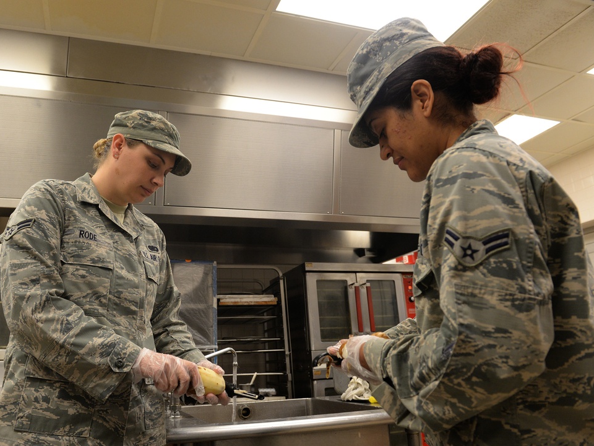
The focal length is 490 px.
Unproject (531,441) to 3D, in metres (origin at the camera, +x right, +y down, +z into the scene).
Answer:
(0.36, 0.34, 0.75)

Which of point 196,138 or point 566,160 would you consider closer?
point 196,138

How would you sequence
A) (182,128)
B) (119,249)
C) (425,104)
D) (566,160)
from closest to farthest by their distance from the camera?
(425,104), (119,249), (182,128), (566,160)

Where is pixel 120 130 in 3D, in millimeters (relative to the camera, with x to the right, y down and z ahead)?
(-648, -339, 1781)

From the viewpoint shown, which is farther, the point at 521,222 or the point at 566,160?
the point at 566,160

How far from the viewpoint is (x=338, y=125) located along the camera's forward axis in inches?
125

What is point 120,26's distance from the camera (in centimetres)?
281

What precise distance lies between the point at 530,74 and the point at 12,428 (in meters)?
3.89

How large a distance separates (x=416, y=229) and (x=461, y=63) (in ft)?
7.71

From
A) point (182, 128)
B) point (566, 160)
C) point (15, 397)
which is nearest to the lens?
point (15, 397)

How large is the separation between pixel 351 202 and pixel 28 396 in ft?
7.25

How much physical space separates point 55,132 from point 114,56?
0.64 m

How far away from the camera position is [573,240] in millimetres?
788

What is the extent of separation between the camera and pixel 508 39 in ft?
10.8

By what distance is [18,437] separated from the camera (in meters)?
1.28

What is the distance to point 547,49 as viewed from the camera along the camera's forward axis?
3408 millimetres

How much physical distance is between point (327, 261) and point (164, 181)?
1.46 meters

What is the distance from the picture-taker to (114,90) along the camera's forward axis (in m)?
2.90

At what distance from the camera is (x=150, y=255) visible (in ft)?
5.65

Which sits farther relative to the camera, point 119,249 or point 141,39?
point 141,39

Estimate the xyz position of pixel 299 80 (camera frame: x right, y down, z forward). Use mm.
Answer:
(15, -979, 3356)

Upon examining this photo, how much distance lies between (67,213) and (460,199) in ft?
4.05

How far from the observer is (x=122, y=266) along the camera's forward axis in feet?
5.11
